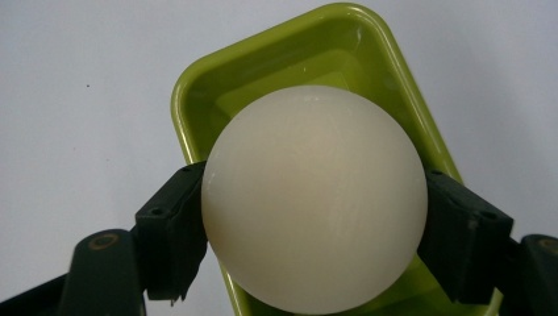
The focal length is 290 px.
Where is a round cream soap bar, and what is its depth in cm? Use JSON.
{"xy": [315, 186], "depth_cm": 6.6}
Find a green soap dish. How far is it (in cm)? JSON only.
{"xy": [332, 49], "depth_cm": 12.5}
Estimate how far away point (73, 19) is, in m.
0.17
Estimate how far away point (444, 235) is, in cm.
7.2
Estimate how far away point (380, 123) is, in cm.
7.2
